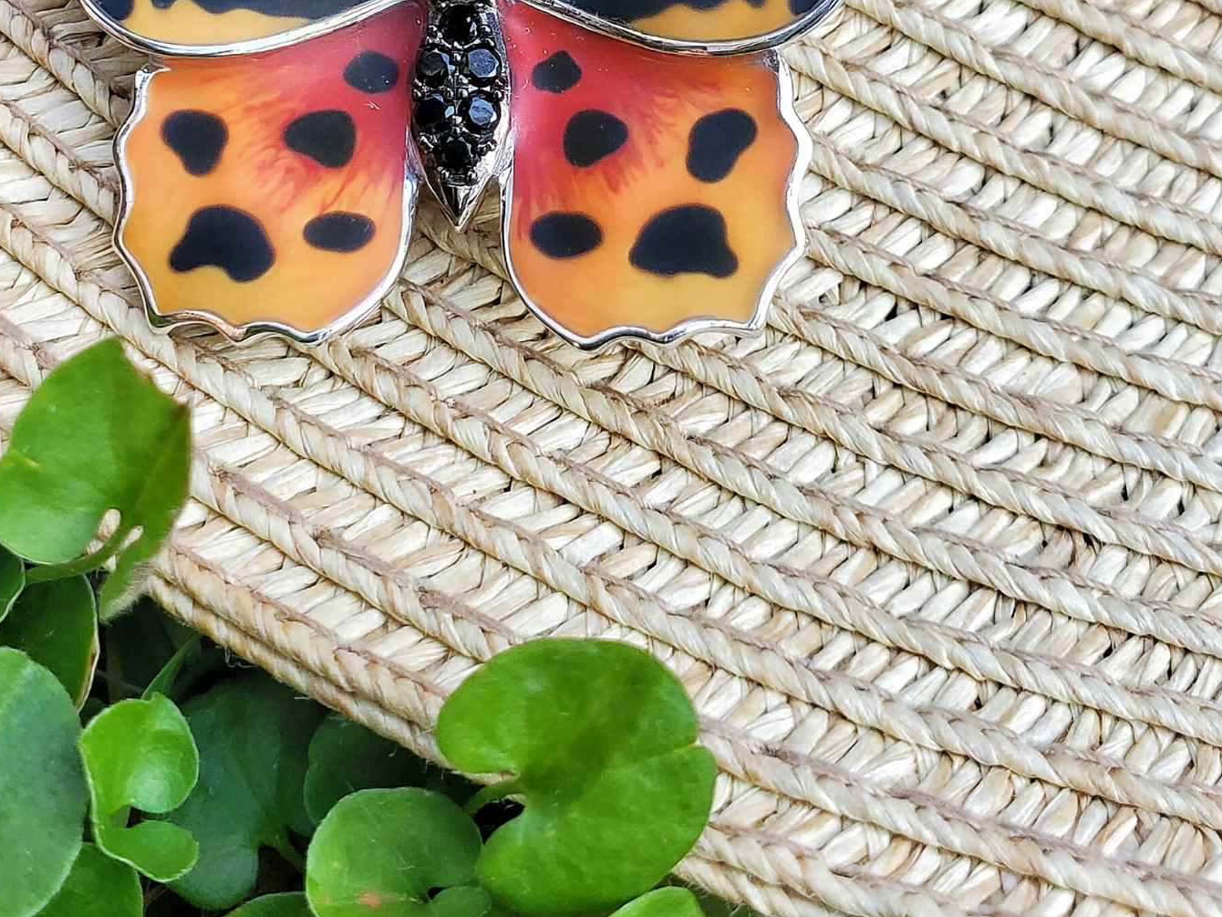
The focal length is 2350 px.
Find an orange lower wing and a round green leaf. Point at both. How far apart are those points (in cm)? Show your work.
Orange lower wing: pixel (643, 182), depth ≈ 13.2 cm
Round green leaf: pixel (581, 769), depth ≈ 12.2 cm
Offset across the image ≈ 3.1 cm
Depth offset = 13.2 - 12.2 = 1.0 cm
Distance = √(offset across the image² + depth offset²) = √(3.1² + 1.0²) = 3.3 cm
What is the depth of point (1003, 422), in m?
0.135
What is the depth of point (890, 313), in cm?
13.6
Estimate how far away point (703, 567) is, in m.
0.131
